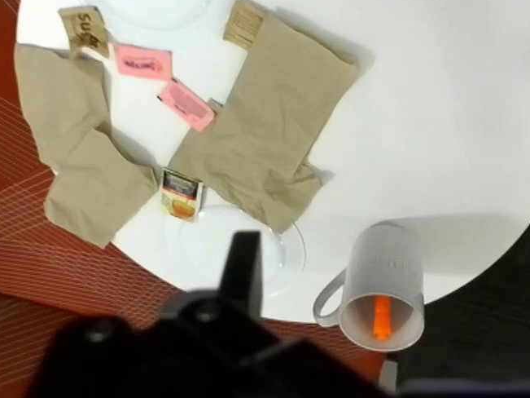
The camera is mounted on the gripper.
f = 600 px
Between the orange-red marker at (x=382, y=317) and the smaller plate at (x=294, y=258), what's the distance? 147 mm.
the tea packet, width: 51 mm.
